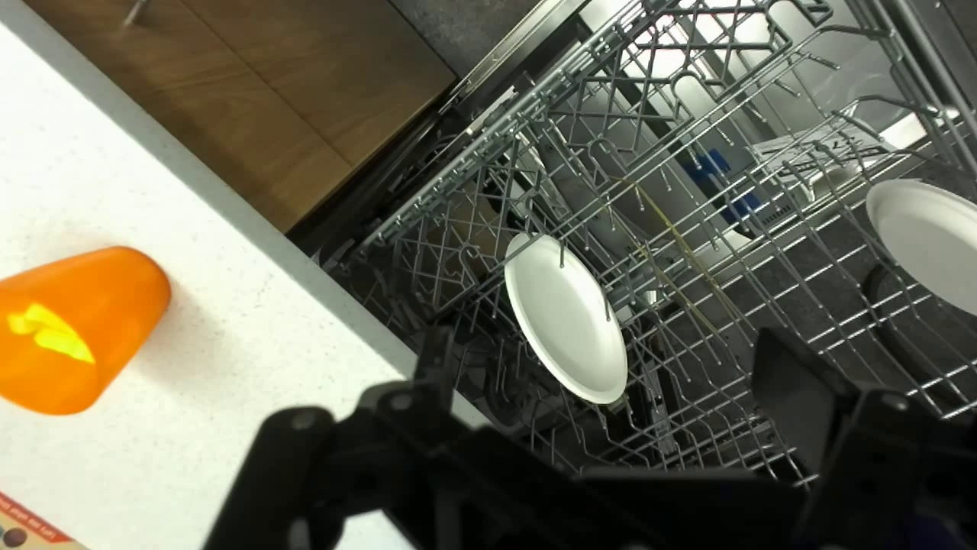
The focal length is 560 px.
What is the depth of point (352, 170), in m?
0.510
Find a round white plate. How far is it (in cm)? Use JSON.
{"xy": [575, 338], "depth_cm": 53.3}
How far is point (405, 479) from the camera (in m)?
0.115
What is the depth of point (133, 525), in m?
0.468
